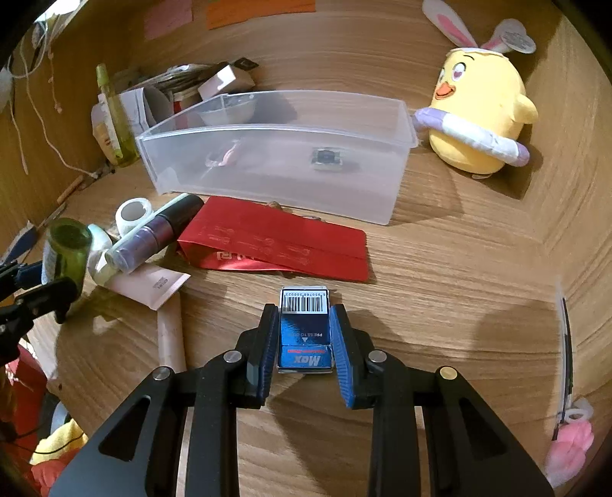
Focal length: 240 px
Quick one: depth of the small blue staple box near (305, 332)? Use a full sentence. Relative to the camera, the small blue staple box near (305, 332) sits at a depth of 4.5 inches.
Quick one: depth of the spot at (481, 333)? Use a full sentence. Relative to the camera, the spot at (481, 333) sits at a depth of 4.4 inches.
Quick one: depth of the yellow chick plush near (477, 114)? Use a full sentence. Relative to the camera, the yellow chick plush near (477, 114) sits at a depth of 6.3 inches.
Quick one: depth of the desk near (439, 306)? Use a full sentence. Relative to the camera, the desk near (439, 306) sits at a depth of 5.0 inches.
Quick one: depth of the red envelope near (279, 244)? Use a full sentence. Relative to the camera, the red envelope near (279, 244) sits at a depth of 5.9 inches.
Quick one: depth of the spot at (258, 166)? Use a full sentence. Relative to the camera, the spot at (258, 166) sits at a depth of 6.9 inches.
